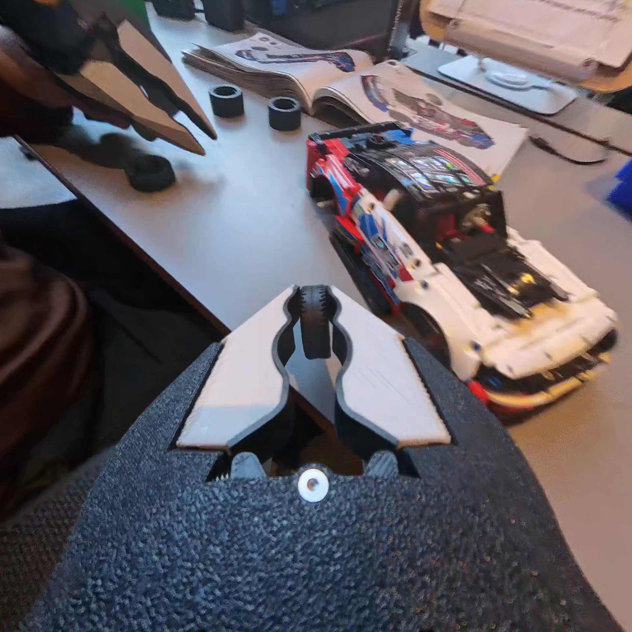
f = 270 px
Which is nearer in depth, the tyre seen at (x=315, y=323) or point (x=167, y=290)?
1. the tyre seen at (x=315, y=323) 2. point (x=167, y=290)
1
Which is more close to camera, point (x=535, y=376) or point (x=171, y=432)?
1. point (x=535, y=376) 2. point (x=171, y=432)
2
What's the depth to point (x=620, y=155)?
1. 6.8 in 2. 10.1 in 3. 15.2 in 4. 4.5 in
3
Now find how far the tyre seen at (x=315, y=323) is from point (x=167, y=290).
1. 11.0 in 2. 20.5 in
1
Which is farther from the spot the photo was taken from, point (x=161, y=67) or point (x=163, y=286)?
1. point (x=163, y=286) 2. point (x=161, y=67)
1
camera to point (x=58, y=293) distance pls
1. 19.5 in 2. 10.0 in 3. 5.2 in
2
Estimate the real-world distance between point (x=535, y=376) and point (x=620, y=155).
1. 10.7 in 2. 18.8 in 3. 33.1 in 4. 6.0 in
2
How much distance lies between point (x=163, y=286) and point (x=58, y=293), point to point?
1. 7.8 in 2. 3.9 in 3. 15.4 in
2
